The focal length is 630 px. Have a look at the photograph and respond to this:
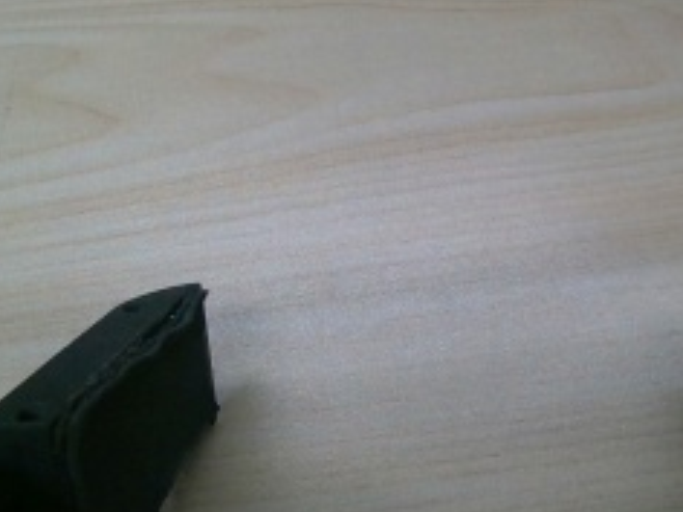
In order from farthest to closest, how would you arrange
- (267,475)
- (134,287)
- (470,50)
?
(470,50) → (134,287) → (267,475)

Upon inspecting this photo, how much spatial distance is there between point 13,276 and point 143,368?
62 mm

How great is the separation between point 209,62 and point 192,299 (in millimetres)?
76

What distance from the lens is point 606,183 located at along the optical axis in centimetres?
11.8

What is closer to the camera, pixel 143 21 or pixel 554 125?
pixel 554 125

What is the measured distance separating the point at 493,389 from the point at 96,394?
61mm

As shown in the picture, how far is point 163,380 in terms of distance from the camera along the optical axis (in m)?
0.08

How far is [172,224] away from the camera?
0.12m

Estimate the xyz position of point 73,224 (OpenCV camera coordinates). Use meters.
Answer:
(-0.050, -0.006, 0.127)

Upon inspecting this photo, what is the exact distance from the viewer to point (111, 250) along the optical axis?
0.12 m

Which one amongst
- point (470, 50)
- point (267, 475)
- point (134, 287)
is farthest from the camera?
point (470, 50)

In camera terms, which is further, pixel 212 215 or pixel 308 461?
pixel 212 215

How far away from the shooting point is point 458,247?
0.376 feet

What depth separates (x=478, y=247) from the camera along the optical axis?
0.11 metres

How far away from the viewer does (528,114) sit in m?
0.13

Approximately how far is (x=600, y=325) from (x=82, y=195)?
3.98 inches

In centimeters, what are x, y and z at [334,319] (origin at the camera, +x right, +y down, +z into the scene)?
(-0.1, 1.1, 11.0)

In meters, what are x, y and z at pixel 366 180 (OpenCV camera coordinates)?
(0.005, -0.015, 0.124)

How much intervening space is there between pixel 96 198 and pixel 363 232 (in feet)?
0.17

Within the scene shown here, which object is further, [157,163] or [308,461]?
[157,163]

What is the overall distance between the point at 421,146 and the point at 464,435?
0.193 ft

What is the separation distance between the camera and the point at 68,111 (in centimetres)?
14.2

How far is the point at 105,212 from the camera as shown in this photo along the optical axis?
0.13 meters
